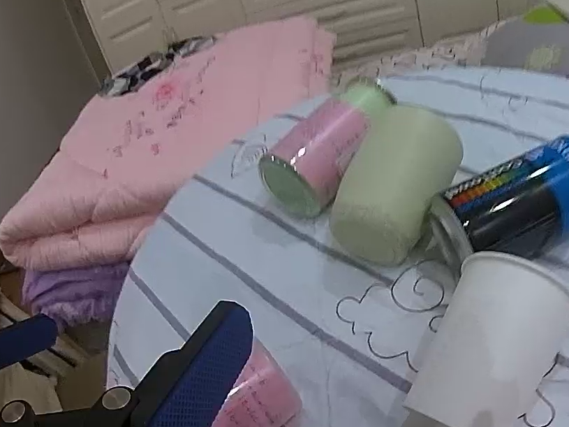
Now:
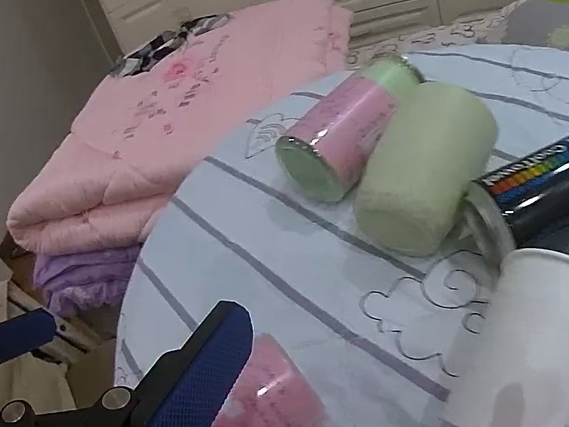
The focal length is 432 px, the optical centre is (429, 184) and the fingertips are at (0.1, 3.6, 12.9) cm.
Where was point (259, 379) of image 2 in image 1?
[246, 376]
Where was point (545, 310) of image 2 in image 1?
[500, 311]
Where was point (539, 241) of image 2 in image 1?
[496, 248]
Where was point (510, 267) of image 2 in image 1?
[466, 272]
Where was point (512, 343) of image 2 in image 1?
[469, 341]
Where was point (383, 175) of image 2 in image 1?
[356, 190]
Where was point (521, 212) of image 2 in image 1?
[480, 222]
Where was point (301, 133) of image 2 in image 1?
[282, 153]
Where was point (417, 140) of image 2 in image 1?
[387, 157]
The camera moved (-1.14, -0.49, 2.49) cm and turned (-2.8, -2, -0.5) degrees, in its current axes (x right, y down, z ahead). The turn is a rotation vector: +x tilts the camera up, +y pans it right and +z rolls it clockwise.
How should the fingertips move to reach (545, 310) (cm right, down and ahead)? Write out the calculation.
In image 1: (500, 311)
Lens distortion: too large to triangulate
Depth by eye ≈ 17.4 cm
Right of the camera ≈ 5.0 cm
Down from the camera ≈ 5.4 cm
From the fingertips = (right, down, depth) − fingertips = (5.0, 5.4, 17.4) − (0.1, 3.6, 12.9) = (4.9, 1.8, 4.5) cm
If I closed now, would that point be between the fingertips? no
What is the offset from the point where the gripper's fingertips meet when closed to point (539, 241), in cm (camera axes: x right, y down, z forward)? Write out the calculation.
In image 1: (496, 248)
Lens distortion: too large to triangulate
Depth by eye ≈ 23.0 cm
Right of the camera ≈ 6.0 cm
Down from the camera ≈ 3.1 cm
From the fingertips = (right, down, depth) − fingertips = (6.0, 3.1, 23.0) − (0.1, 3.6, 12.9) = (5.9, -0.5, 10.1) cm
If I closed now, would that point be between the fingertips? no
